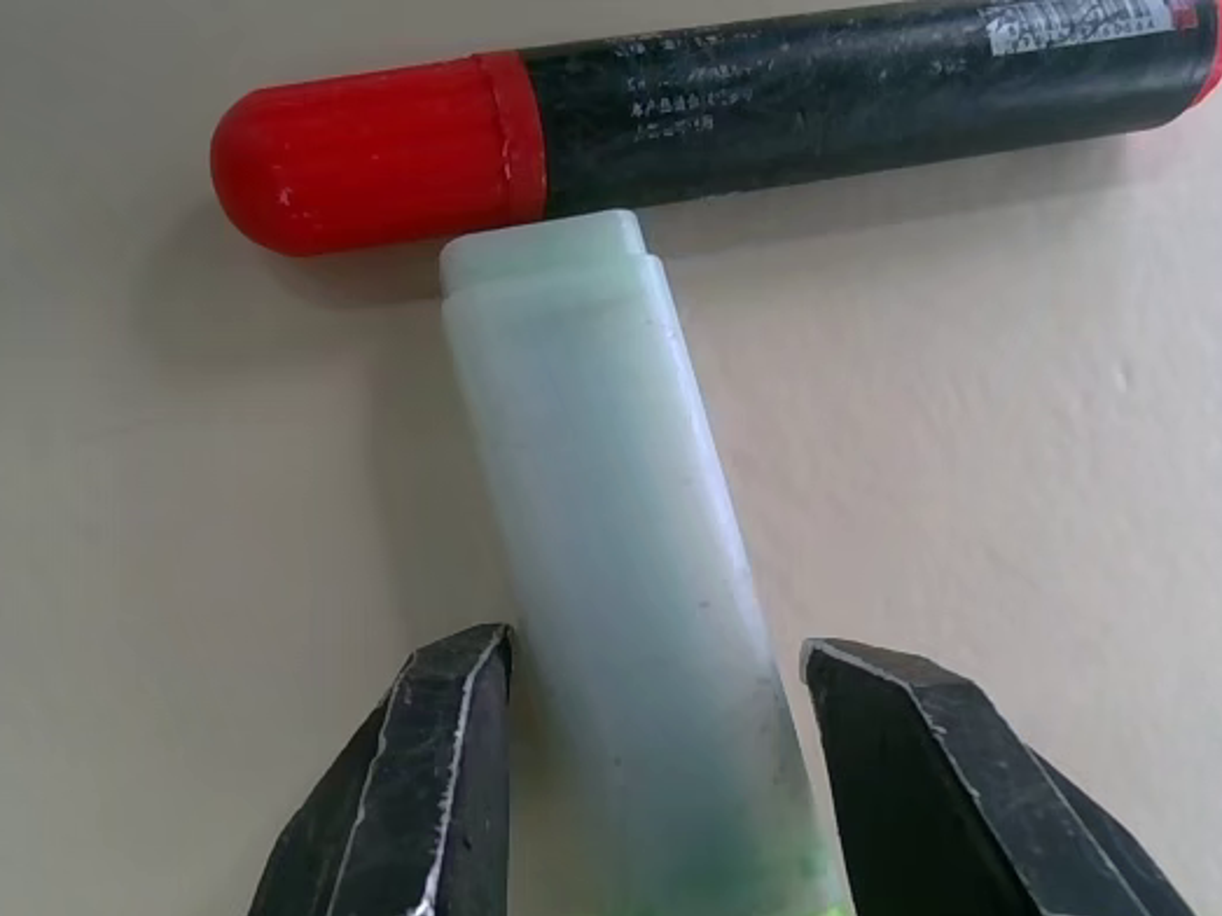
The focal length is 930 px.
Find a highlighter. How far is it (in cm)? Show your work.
Pixel: (650, 681)
Edge pixels: (550, 704), (770, 641)
Size in the image = sqrt((770 - 550)^2 + (704 - 641)^2) = 229 px
Actual size: about 2.4 cm
Distance = focal length * actual size / size in the image = 930 * 2.4 / 229 = 9.7 cm
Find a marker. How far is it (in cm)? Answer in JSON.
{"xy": [720, 118], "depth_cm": 10.0}
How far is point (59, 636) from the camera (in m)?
0.098
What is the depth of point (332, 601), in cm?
10.3
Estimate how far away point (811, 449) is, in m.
0.112
